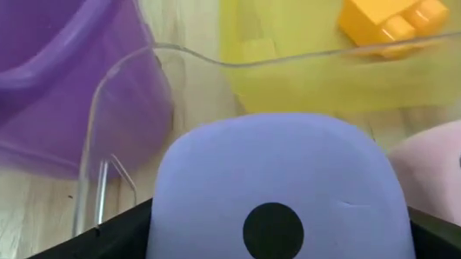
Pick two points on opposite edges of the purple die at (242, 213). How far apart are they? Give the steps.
Physical size ≈ 7.0 cm
Endpoints: (152, 213), (406, 213)
Size in pixels = 406 - 152 = 254 px
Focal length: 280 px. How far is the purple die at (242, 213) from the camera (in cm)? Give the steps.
Distance from the camera = focal length × physical size / size in pixels = 280 × 7.0 / 254 = 7.7 cm
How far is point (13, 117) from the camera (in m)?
0.097
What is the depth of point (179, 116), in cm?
23.8
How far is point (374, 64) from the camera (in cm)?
16.1
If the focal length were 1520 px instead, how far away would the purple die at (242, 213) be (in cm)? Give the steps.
Distance from the camera = focal length × physical size / size in pixels = 1520 × 7.0 / 254 = 41.9 cm
